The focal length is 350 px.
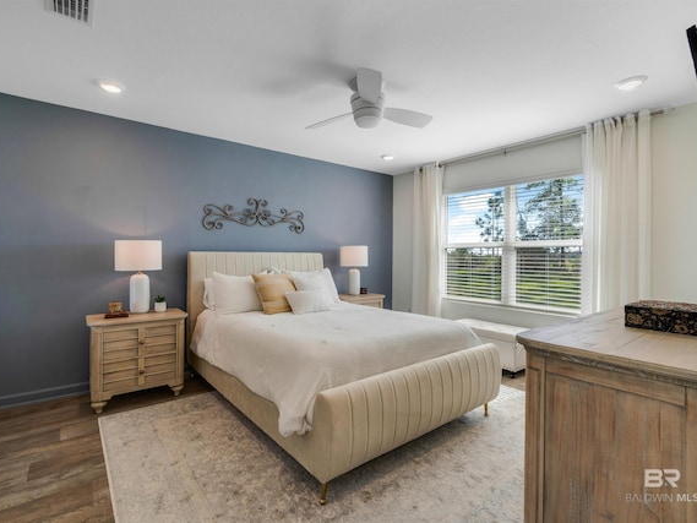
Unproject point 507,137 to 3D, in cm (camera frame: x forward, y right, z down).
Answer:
(395, 175, -137)

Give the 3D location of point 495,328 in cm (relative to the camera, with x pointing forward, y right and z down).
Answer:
(402, 165, 76)

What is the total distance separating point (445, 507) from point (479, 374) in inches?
41.7

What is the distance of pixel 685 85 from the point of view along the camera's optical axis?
2.75 metres

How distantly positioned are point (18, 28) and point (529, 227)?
185 inches

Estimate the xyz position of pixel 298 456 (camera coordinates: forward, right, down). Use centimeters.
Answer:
(197, -29, 110)

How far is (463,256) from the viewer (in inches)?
192

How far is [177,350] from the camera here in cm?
313

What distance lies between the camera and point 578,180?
377 centimetres

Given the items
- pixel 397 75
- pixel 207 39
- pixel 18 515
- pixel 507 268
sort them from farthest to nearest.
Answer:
pixel 507 268 > pixel 397 75 > pixel 207 39 > pixel 18 515

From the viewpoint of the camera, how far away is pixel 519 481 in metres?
2.03

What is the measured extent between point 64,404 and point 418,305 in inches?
168

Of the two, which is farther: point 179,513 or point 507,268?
point 507,268

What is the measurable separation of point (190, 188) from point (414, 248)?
3.18 m

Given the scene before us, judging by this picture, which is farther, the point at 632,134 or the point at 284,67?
the point at 632,134

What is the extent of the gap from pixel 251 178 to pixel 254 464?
10.1 feet

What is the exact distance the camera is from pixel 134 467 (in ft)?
6.75

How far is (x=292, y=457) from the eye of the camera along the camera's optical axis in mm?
2211

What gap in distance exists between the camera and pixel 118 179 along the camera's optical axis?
3.28m

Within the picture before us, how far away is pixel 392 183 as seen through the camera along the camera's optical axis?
5801mm

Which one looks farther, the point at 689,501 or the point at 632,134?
the point at 632,134

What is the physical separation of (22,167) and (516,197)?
16.4 feet

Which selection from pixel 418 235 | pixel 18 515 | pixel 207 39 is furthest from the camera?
pixel 418 235
